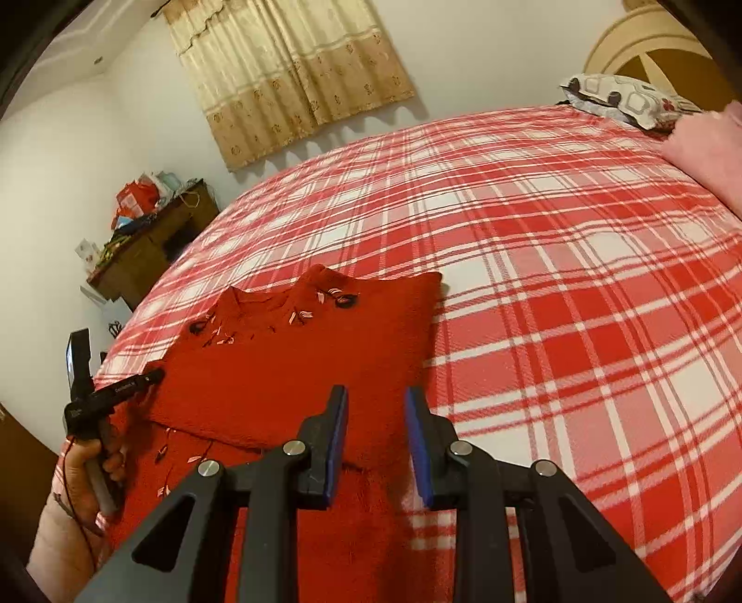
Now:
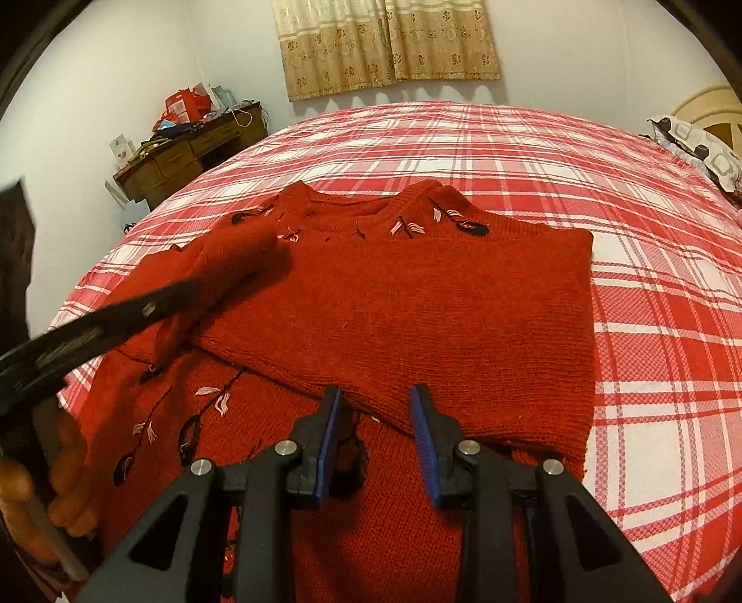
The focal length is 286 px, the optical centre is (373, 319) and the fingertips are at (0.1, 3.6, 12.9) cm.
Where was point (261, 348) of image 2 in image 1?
[221, 424]
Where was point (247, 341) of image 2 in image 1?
[211, 419]
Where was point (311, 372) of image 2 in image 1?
[255, 435]
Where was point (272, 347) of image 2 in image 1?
[227, 422]
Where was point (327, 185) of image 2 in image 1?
[253, 282]
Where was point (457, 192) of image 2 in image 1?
[336, 270]
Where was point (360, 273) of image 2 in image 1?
[273, 360]
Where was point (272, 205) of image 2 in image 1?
[214, 312]
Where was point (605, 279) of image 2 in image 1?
[458, 310]
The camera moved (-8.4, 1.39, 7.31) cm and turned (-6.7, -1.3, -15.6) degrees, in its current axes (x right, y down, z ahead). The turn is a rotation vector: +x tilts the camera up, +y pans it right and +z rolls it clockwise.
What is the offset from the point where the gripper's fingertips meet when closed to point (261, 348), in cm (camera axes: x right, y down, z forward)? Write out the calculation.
Match in image 1: (221, 424)
Lens distortion: too large to triangulate
Estimated depth ≈ 14.3 cm
Right of the camera ≈ -5.9 cm
Down from the camera ≈ 1.6 cm
Offset = (right, down, depth) − fingertips = (-5.9, 1.6, 14.3) − (0.1, 3.6, 12.9) = (-6.0, -2.0, 1.4) cm
If I closed now, would that point be between the fingertips? no
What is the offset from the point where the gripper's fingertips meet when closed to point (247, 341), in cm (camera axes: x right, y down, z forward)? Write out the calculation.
Match in image 1: (211, 419)
Lens distortion: too large to triangulate
Estimated depth ≈ 14.8 cm
Right of the camera ≈ -7.0 cm
Down from the camera ≈ 1.2 cm
Offset = (right, down, depth) − fingertips = (-7.0, 1.2, 14.8) − (0.1, 3.6, 12.9) = (-7.1, -2.4, 1.9) cm
If I closed now, would that point be between the fingertips? no
